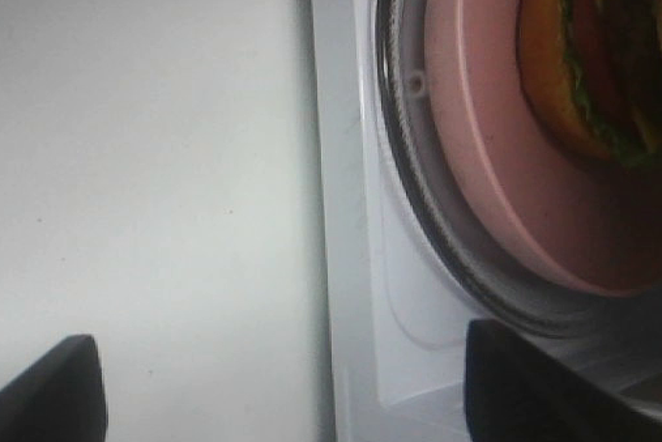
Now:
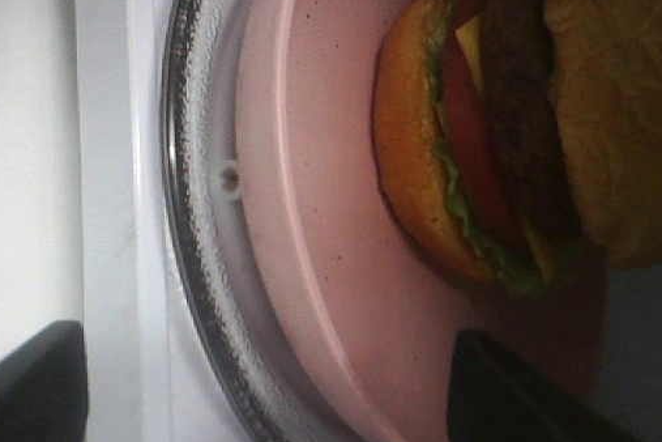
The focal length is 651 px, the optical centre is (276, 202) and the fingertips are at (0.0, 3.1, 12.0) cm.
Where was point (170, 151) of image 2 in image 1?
[383, 65]
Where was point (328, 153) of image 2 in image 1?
[487, 64]
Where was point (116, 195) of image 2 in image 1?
[346, 93]
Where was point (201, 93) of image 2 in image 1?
[399, 22]
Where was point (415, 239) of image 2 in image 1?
[548, 127]
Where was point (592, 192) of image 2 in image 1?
out of view
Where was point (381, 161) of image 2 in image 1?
[524, 68]
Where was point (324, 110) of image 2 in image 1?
[482, 31]
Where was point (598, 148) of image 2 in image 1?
out of view
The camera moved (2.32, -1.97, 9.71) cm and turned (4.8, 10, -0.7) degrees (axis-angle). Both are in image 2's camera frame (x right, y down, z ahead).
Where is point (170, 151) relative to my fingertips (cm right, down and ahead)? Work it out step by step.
Match in image 1: (383, 65)
Lens distortion: small
With the camera's turn undone = (383, 65) rotated by (-4.8, -10, 0.7) degrees = (269, 123)
Shift in x = 269 - 170 = 99 px
Pixels from centre = 269 - 276 = -7 px
Depth = (focal length * move right - pixels from centre * move ahead) / shift = (651 * 2.32 - (-7) * 9.71) / 99 = (1510.32 - (-67.97)) / 99 = 1578.29 / 99 = 15.9 cm
Right of the camera = (x - centre x) * depth / focal length = (170 - 276) * 15.9 / 651 = -2.6 cm
Down from the camera = (y - centre y) * depth / focal length = (151 - 202) * 15.9 / 651 = -1.2 cm
Offset = (right, down, depth) - fingertips = (-2.6, -1.2, 15.9) - (0.0, 3.1, 12.0) = (-2.6, -4.3, 3.9) cm
Would the fingertips close on that exact spot? no
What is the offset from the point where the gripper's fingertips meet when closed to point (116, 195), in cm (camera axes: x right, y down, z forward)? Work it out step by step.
Match in image 1: (346, 93)
Lens distortion: small
With the camera's turn undone = (346, 93) rotated by (-4.8, -10, 0.7) degrees = (233, 149)
Shift in x = 233 - 116 = 117 px
Pixels from centre = 233 - 276 = -43 px
Depth = (focal length * move right - pixels from centre * move ahead) / shift = (651 * 2.32 - (-43) * 9.71) / 117 = (1510.32 - (-417.53)) / 117 = 1927.85 / 117 = 16.5 cm
Right of the camera = (x - centre x) * depth / focal length = (116 - 276) * 16.5 / 651 = -4.1 cm
Down from the camera = (y - centre y) * depth / focal length = (195 - 202) * 16.5 / 651 = -0.2 cm
Offset = (right, down, depth) - fingertips = (-4.1, -0.2, 16.5) - (0.0, 3.1, 12.0) = (-4.1, -3.3, 4.5) cm
Would the fingertips close on that exact spot? no
